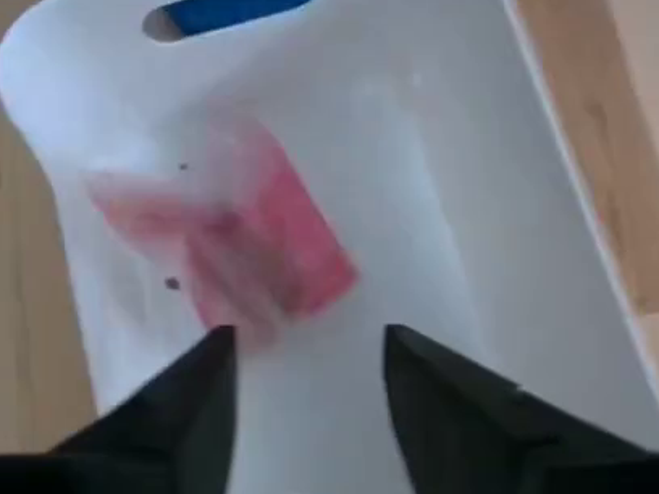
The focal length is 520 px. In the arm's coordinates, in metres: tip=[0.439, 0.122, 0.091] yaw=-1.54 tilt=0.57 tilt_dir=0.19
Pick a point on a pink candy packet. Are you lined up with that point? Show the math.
Pink candy packet: at (244, 257)
Spot straight below the gripper: (321, 355)
Error right in the image ≈ -0.029 m
Error up in the image ≈ 0.037 m
Image right, in the arm's axes = (cos(yaw), sin(yaw)) = (cos(-1.54), sin(-1.54)) = (0.031, -1.000)
Image up, in the arm's axes = (-sin(yaw), cos(yaw)) = (1.000, 0.031)
Move = error right * image right + error up * image up = -0.029 * (0.031, -1.000) + 0.037 * (1.000, 0.031) = (0.036, 0.030) m
New position = tip + move = (0.439, 0.122) + (0.036, 0.030) = (0.475, 0.152) m
Length of the move = sqrt(0.036^2 + 0.030^2) = 0.047 m
Lined up (within 0.02 m)? 0.047 >= 0.02, so no
